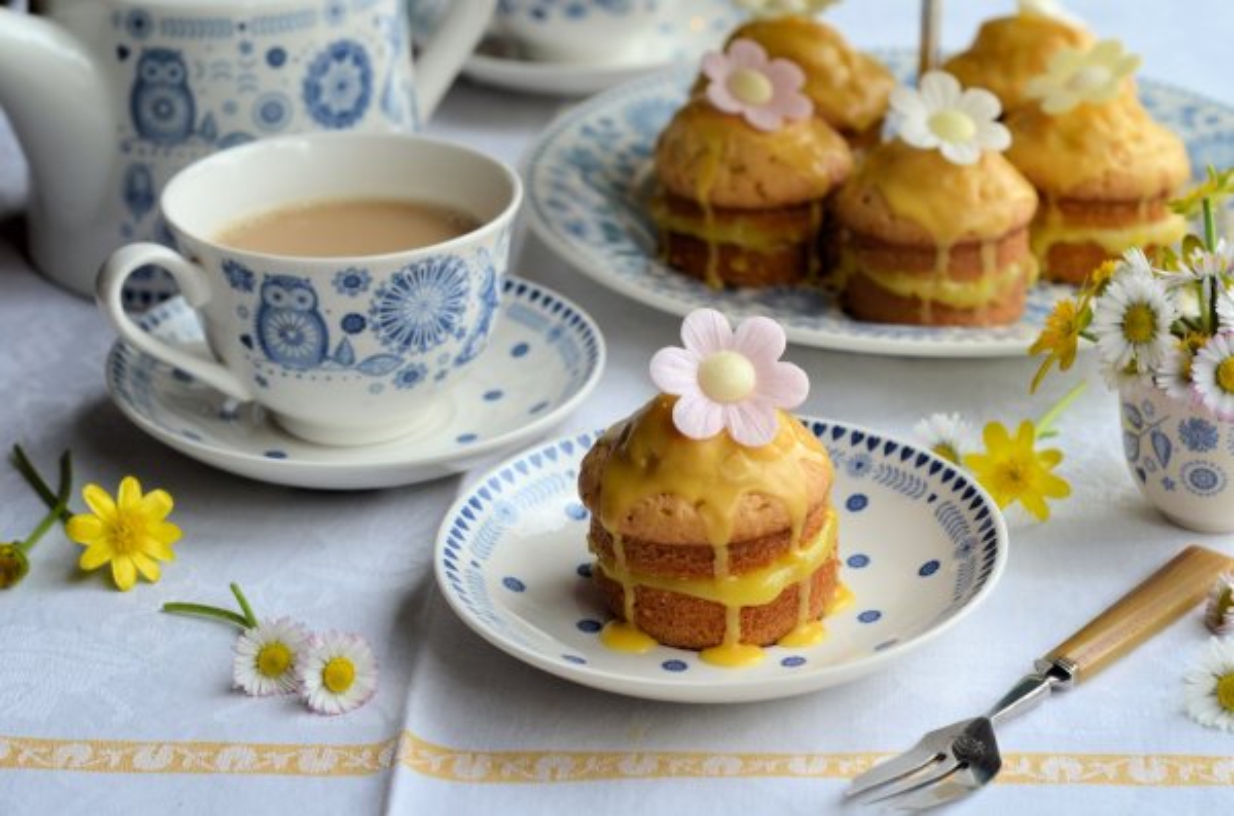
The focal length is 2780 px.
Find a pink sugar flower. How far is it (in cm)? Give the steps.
Position in the image: (729, 379)
Opposite edges: (655, 356), (803, 401)
Apparent size = √((803 − 655)² + (401 − 356)²) = 155 px
Physical size ≈ 4.0 cm
Distance = focal length × physical size / apparent size = 2780 × 4.0 / 155 = 71.7 cm
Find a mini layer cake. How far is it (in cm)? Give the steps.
Position in the image: (714, 508)
Opposite edges: (710, 660), (718, 315)
Apparent size = √((718 − 710)² + (660 − 315)²) = 345 px
Physical size ≈ 9.0 cm
Distance = focal length × physical size / apparent size = 2780 × 9.0 / 345 = 72.5 cm
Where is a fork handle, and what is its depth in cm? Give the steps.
Position in the image: (1140, 613)
Opposite edges: (1058, 666), (1224, 555)
Apparent size = √((1224 − 1058)² + (666 − 555)²) = 200 px
Physical size ≈ 5.4 cm
Distance = focal length × physical size / apparent size = 2780 × 5.4 / 200 = 75.1 cm
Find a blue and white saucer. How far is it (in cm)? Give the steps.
Position in the image: (879, 547)
Opposite edges: (439, 584), (1006, 555)
Apparent size = √((1006 − 439)² + (584 − 555)²) = 568 px
Physical size ≈ 15.5 cm
Distance = focal length × physical size / apparent size = 2780 × 15.5 / 568 = 75.9 cm
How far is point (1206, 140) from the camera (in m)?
1.027
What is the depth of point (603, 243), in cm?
96.5
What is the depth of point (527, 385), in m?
0.874
